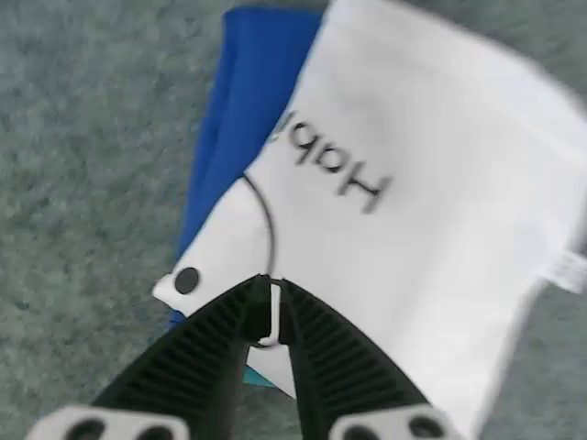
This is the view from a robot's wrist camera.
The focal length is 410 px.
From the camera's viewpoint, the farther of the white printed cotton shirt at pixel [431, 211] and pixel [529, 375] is pixel [529, 375].
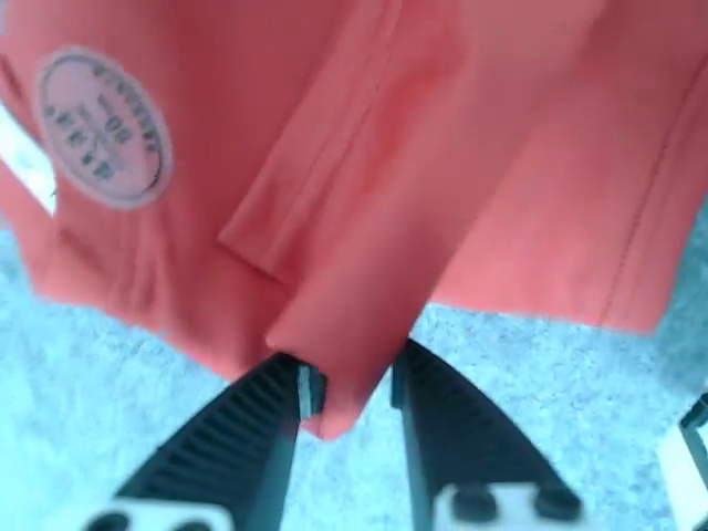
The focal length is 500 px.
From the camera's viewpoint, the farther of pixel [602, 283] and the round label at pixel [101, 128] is pixel [602, 283].
